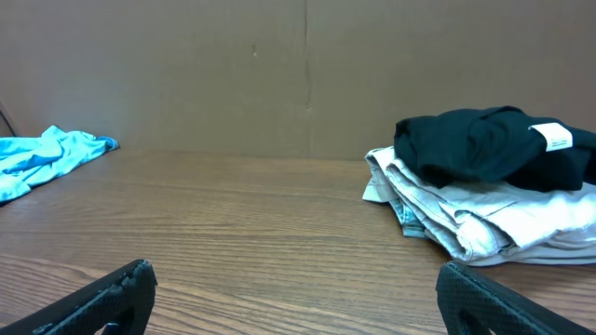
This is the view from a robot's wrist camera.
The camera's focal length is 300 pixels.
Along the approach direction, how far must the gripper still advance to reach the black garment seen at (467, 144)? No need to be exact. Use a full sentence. Looking down the gripper's axis, the fingertips are behind the black garment seen at (467, 144) by 254 mm.
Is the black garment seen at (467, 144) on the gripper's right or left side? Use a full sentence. For alignment with the black garment seen at (467, 144), the direction of travel is right.
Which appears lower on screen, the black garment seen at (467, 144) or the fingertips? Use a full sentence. In the photo, the fingertips appear lower than the black garment seen at (467, 144).
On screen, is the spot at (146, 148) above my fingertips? Yes.
